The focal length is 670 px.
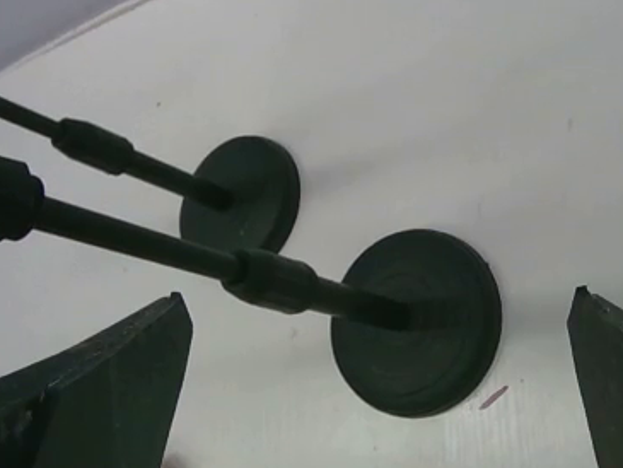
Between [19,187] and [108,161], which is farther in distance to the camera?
[108,161]

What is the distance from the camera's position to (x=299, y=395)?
43.7 cm

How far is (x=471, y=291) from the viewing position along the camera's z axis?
362 mm

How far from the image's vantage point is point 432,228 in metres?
0.41

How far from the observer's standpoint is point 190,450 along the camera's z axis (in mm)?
485

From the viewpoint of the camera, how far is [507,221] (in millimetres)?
374

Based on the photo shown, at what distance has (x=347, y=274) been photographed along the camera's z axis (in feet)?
1.39

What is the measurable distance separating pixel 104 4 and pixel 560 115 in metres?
0.53

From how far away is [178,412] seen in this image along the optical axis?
1.649ft

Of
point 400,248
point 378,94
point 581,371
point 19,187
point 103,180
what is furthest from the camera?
point 103,180

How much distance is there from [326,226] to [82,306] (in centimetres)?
26.5

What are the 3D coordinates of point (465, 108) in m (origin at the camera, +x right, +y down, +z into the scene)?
(0.097, -0.079, 0.413)

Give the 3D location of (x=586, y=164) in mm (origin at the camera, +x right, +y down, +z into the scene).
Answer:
(151, -38, 353)

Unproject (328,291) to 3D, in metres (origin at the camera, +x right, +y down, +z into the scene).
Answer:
(0.009, 0.027, 0.321)

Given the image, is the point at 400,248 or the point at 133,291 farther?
the point at 133,291

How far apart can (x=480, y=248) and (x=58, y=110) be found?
51.8cm

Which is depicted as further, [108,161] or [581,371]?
[108,161]

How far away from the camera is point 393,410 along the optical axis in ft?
1.25

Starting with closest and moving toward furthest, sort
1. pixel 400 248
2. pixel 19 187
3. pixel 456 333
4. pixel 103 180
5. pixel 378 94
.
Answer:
pixel 19 187
pixel 456 333
pixel 400 248
pixel 378 94
pixel 103 180

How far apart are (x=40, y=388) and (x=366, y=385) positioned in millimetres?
309

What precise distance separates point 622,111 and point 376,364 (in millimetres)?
198

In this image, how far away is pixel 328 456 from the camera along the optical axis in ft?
1.35

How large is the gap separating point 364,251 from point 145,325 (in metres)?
0.29
